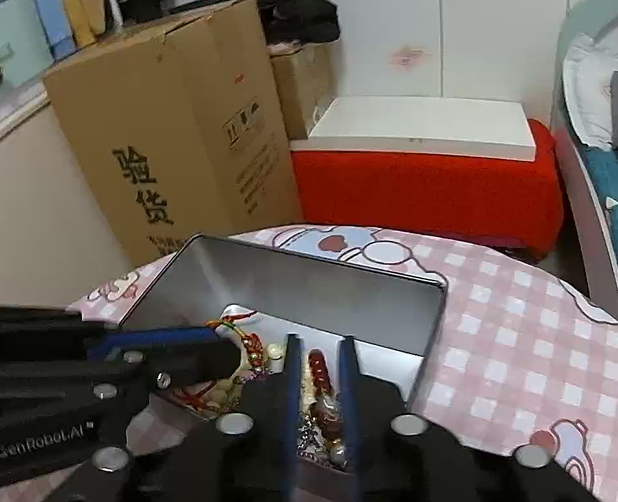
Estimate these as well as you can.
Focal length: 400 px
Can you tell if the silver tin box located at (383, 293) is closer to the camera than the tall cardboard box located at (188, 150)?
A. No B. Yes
B. Yes
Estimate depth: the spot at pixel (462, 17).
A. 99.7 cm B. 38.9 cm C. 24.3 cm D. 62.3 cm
A. 99.7 cm
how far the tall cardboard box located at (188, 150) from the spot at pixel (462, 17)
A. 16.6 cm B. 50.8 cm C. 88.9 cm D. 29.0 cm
C. 88.9 cm
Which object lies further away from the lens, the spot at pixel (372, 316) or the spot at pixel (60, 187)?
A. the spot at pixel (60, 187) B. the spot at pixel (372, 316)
A. the spot at pixel (60, 187)
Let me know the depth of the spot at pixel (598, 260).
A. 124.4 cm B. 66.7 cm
B. 66.7 cm
